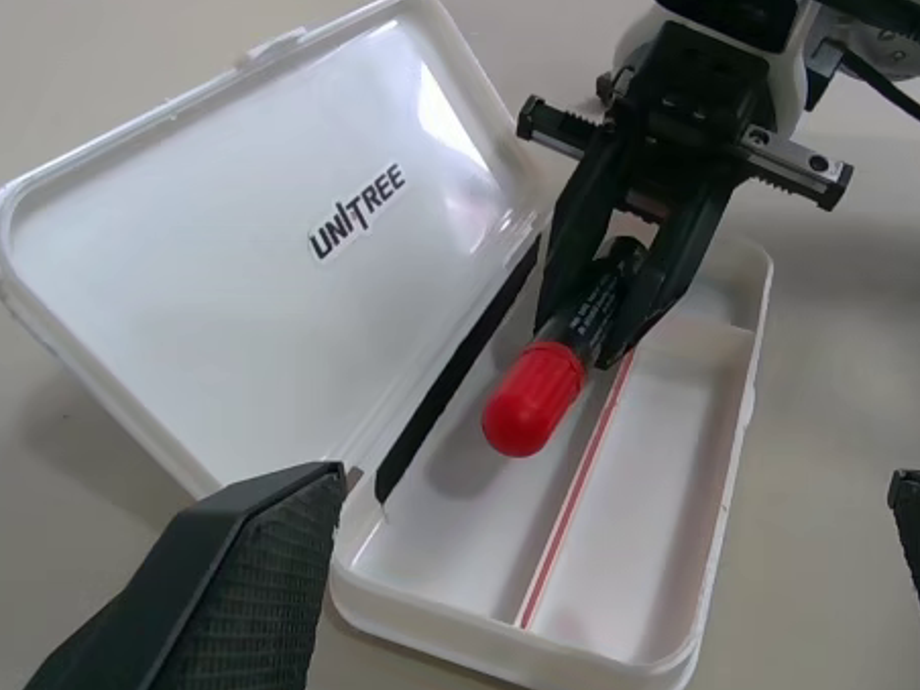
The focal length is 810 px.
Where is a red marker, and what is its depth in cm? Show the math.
Pixel: (542, 383)
Endpoints: (542, 327), (592, 363)
Span in the image = √((592 − 542)² + (363 − 327)²) = 62 px
Real span ≈ 1.6 cm
Distance = focal length × real span ÷ span in the image = 810 × 1.6 ÷ 62 = 20.9 cm
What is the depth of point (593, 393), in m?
0.248
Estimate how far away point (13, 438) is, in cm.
21.2
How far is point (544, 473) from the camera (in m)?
0.221
